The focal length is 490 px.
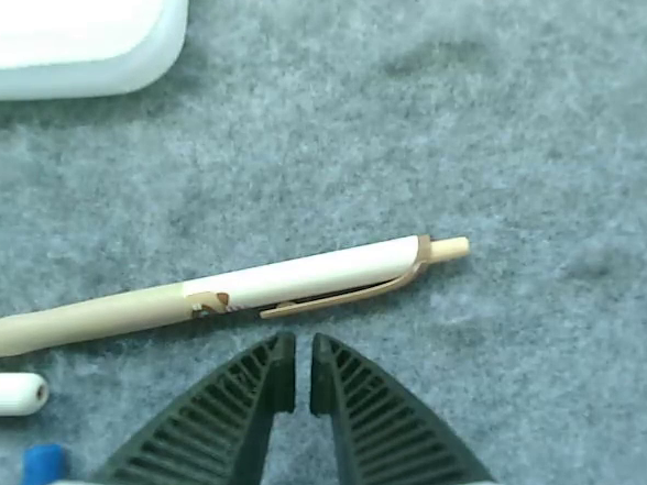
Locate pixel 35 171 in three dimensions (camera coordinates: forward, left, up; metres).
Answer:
(0.151, 0.086, 0.021)

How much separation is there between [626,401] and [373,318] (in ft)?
0.226

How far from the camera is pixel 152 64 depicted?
5.96 inches

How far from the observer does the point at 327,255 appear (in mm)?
134

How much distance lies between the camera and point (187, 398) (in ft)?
0.327

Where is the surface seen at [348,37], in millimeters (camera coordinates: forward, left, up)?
(152, -8, 62)

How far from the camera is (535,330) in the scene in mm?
133

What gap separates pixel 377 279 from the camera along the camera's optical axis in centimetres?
13.3

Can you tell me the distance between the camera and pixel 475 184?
0.142 meters

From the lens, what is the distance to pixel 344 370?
111 millimetres

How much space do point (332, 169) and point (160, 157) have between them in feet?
0.169

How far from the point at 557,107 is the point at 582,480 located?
0.334 feet

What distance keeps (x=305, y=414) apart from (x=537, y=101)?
0.111 m

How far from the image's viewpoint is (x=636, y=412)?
12.8 cm

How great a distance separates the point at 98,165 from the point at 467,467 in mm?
129

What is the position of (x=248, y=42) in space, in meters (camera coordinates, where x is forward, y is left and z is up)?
(0.154, 0.023, 0.061)

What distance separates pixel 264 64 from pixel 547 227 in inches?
3.76

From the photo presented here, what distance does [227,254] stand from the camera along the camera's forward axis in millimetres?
143
